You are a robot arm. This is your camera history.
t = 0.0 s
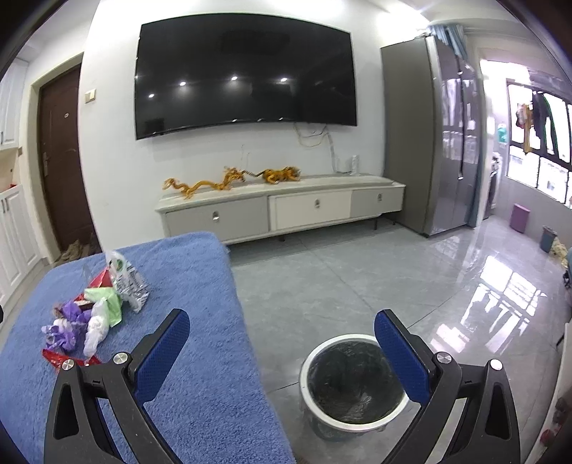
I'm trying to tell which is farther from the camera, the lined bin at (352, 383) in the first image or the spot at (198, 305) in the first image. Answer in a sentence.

The more distant is the lined bin at (352, 383) in the first image.

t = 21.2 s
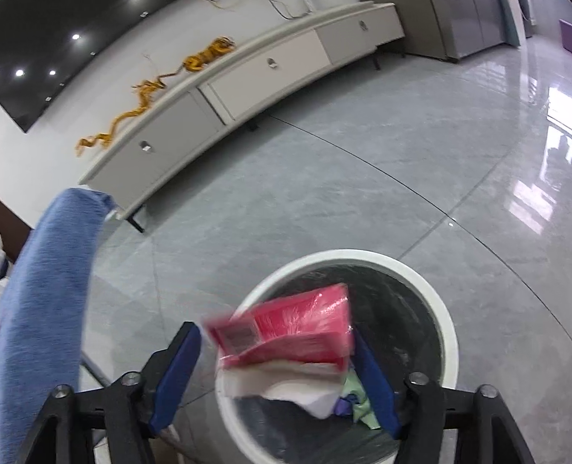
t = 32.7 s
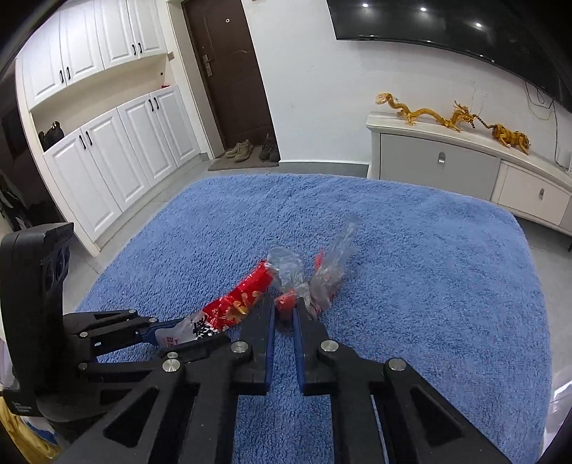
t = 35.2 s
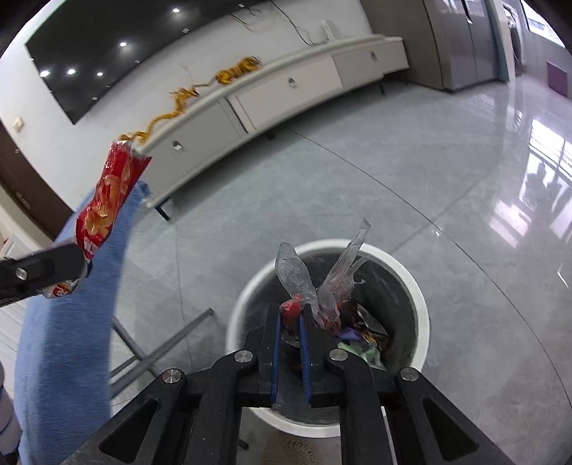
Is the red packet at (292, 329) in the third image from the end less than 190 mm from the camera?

Yep

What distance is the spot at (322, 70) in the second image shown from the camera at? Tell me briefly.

About 1103 mm.

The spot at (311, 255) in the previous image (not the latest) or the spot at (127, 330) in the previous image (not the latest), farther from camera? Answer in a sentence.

I think the spot at (311, 255) in the previous image (not the latest).

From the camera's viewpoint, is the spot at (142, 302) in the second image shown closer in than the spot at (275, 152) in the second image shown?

Yep

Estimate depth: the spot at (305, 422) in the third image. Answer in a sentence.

It's roughly 108 mm from the lens.

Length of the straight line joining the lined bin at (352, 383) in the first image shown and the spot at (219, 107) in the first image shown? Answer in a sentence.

I'd say 1490 mm.

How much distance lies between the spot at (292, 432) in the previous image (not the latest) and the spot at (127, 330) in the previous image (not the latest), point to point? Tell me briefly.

Roughly 140 mm in a straight line.

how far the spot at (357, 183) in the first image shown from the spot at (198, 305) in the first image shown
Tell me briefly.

Somewhere around 1444 mm.

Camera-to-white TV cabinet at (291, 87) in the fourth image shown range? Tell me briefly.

1028 mm.

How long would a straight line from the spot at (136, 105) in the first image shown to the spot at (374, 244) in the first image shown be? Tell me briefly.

Close to 1831 mm.

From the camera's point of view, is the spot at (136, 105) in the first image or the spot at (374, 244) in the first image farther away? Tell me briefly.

Looks like the spot at (374, 244) in the first image.

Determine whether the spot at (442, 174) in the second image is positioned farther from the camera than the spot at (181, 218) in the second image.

Nope

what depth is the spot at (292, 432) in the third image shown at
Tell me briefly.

Looks like 104 mm.

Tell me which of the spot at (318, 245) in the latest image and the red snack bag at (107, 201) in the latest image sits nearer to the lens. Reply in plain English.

The red snack bag at (107, 201) in the latest image, by the look of it.

